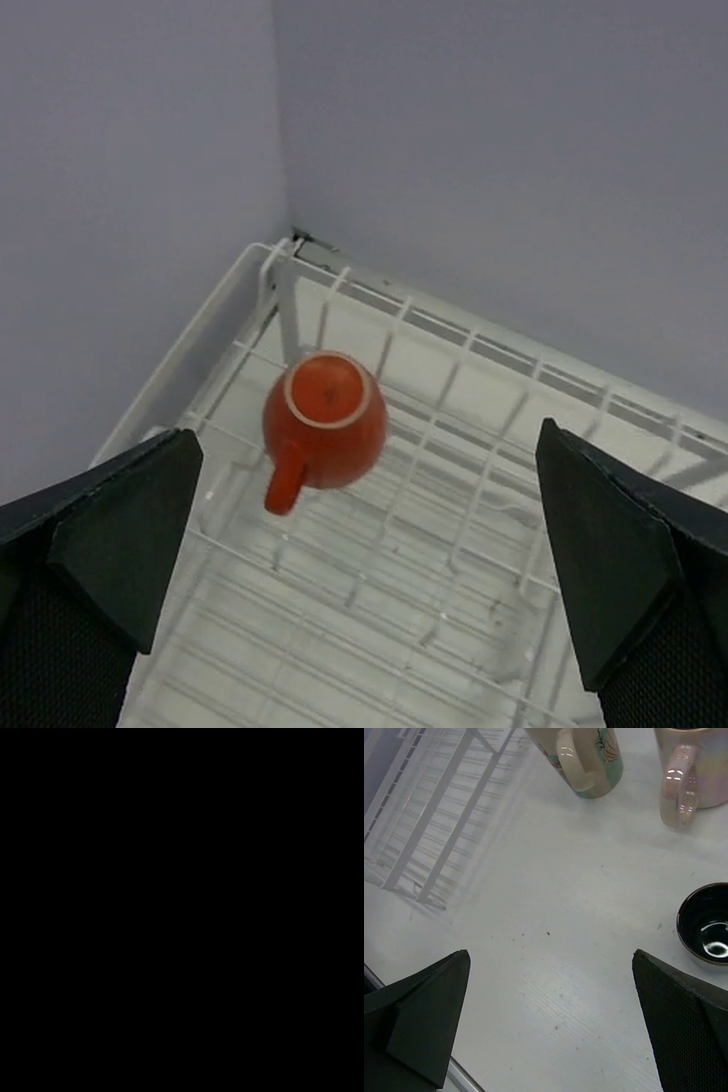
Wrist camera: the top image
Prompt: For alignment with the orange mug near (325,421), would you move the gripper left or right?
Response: left

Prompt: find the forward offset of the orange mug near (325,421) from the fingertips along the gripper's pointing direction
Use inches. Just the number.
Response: 3

